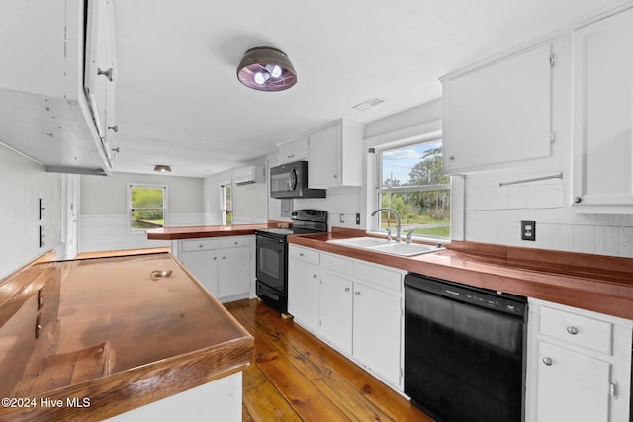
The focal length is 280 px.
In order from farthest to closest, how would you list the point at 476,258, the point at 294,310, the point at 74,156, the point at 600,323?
1. the point at 294,310
2. the point at 476,258
3. the point at 74,156
4. the point at 600,323

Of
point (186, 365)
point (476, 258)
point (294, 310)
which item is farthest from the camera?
point (294, 310)

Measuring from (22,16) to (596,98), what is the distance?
2.02m

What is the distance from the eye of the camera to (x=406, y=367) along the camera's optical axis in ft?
5.84

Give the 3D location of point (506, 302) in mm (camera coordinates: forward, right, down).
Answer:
(1313, 905, 437)

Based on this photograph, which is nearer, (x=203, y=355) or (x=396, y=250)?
(x=203, y=355)

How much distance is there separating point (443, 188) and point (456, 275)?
1049 millimetres

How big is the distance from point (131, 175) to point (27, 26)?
8.31 meters

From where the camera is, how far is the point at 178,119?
2930 millimetres

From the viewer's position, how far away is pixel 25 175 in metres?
1.35

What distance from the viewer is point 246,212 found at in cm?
579

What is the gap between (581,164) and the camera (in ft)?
4.43

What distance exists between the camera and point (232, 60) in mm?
1760

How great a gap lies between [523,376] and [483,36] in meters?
1.72

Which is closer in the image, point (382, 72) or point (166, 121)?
point (382, 72)

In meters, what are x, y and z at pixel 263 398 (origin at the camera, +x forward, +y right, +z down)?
(1.83, -0.35, 1.24)

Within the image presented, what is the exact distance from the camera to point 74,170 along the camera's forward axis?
1716 mm

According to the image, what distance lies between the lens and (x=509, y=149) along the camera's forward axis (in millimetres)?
1603

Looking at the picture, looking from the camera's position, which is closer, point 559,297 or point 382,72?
point 559,297

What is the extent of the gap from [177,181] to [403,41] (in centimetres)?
806

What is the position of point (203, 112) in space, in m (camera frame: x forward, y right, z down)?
(2.72, -1.11, -0.97)

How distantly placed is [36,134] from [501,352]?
208 cm

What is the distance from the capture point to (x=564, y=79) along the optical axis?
141 centimetres
